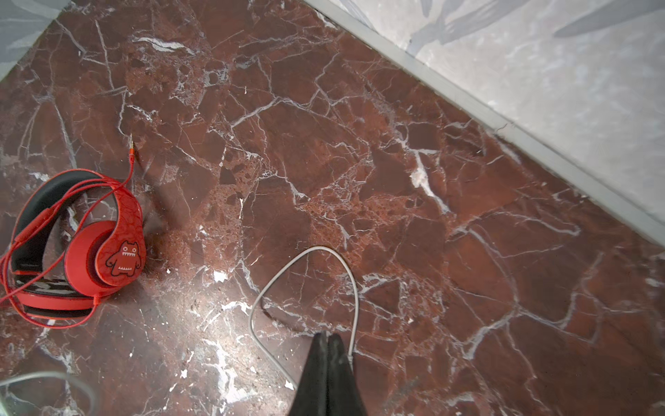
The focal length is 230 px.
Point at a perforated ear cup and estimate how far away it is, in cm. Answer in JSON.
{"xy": [84, 246], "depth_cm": 26.3}
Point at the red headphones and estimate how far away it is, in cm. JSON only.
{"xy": [105, 253], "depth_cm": 27.1}
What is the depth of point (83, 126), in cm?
38.6
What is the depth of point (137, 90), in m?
0.382
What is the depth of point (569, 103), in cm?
25.6
